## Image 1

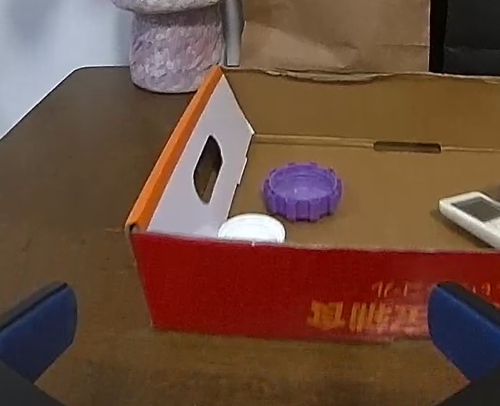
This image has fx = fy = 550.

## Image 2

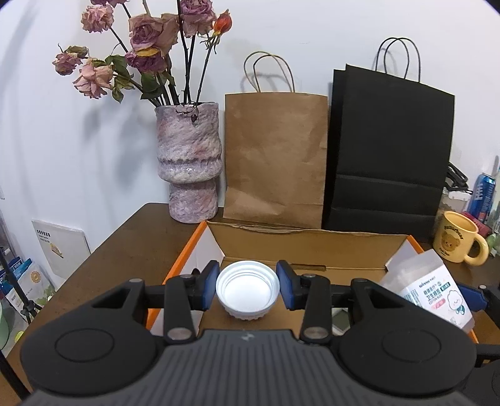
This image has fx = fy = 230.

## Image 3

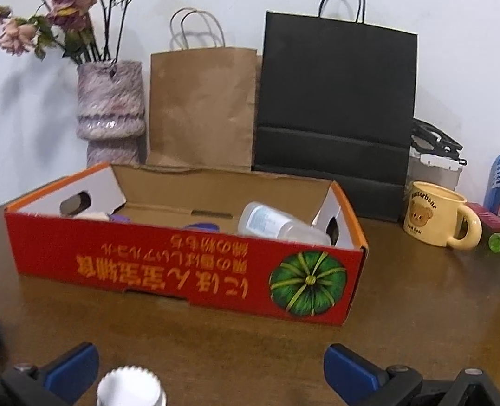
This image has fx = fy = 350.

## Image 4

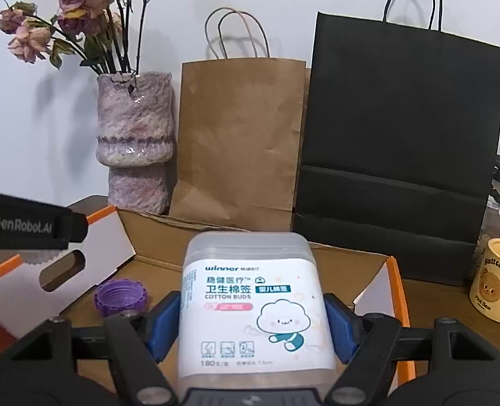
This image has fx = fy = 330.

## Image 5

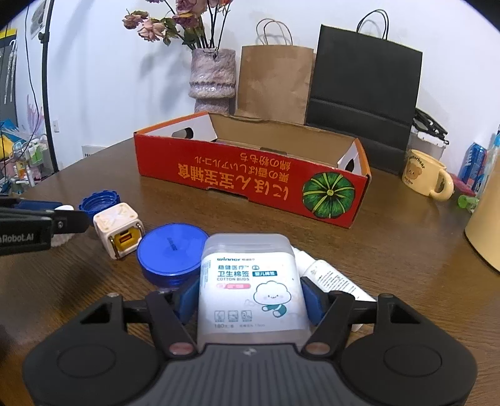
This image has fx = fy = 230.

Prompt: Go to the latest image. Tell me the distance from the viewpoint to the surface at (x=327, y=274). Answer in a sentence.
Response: The range from the camera to the surface at (x=327, y=274) is 16.6 centimeters.

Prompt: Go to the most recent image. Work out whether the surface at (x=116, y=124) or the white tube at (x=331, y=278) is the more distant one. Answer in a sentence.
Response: Between the surface at (x=116, y=124) and the white tube at (x=331, y=278), the greater distance from the camera belongs to the surface at (x=116, y=124).

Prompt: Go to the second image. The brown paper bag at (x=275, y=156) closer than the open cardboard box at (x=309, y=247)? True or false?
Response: false

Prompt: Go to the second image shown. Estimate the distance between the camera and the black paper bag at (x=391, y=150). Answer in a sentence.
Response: Relative to the camera, the black paper bag at (x=391, y=150) sits at a depth of 36.2 centimeters.

